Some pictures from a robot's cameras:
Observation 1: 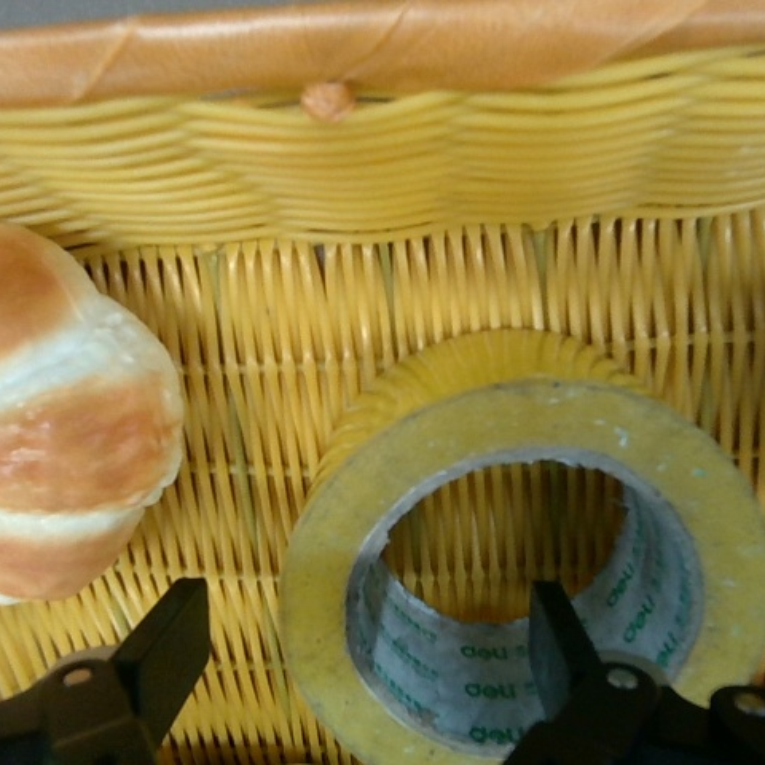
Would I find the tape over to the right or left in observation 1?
right
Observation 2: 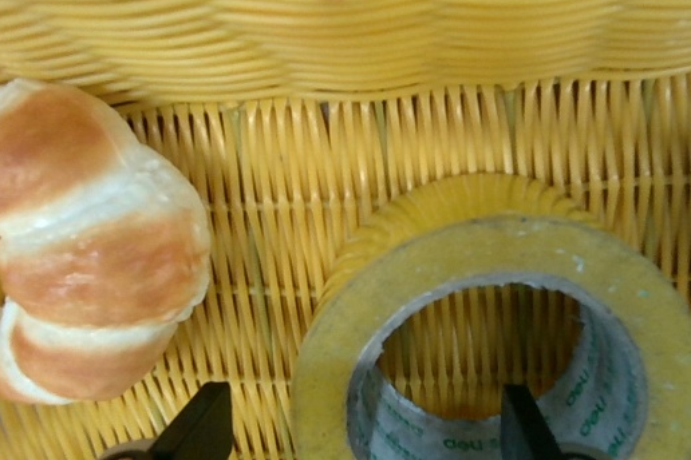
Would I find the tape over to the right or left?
right
